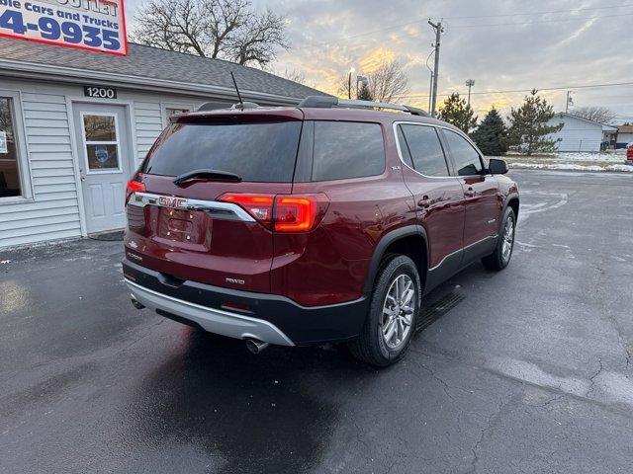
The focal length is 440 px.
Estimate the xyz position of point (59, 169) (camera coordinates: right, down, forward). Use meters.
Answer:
(-4.37, -1.15, 7.48)

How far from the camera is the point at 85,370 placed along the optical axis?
10.7 feet

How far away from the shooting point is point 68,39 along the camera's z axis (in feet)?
23.9

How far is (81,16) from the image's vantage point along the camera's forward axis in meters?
7.36

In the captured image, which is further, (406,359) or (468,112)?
(468,112)

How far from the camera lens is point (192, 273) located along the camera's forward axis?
2.71 m

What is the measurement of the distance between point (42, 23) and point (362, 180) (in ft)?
22.3

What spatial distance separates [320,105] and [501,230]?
3.33m

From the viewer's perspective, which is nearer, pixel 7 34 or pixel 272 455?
pixel 272 455

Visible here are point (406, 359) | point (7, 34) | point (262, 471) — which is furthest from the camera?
point (7, 34)

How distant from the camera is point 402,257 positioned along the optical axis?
3240mm

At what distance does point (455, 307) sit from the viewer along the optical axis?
4.49m

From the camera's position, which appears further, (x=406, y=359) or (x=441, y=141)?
(x=441, y=141)

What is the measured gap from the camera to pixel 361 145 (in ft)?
10.1

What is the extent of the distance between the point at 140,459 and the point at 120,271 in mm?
3865

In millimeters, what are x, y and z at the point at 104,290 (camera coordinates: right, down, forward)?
(-2434, 618, 5039)

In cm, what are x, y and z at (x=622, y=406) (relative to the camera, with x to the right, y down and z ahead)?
(196, 109, 282)

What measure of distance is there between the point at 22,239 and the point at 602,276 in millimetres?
8576

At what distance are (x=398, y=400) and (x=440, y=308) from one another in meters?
1.77

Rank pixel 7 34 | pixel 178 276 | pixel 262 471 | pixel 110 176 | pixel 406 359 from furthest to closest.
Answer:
1. pixel 110 176
2. pixel 7 34
3. pixel 406 359
4. pixel 178 276
5. pixel 262 471

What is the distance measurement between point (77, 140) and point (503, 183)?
6927mm

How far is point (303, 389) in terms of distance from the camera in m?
3.01

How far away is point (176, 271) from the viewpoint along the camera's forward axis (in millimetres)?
2807
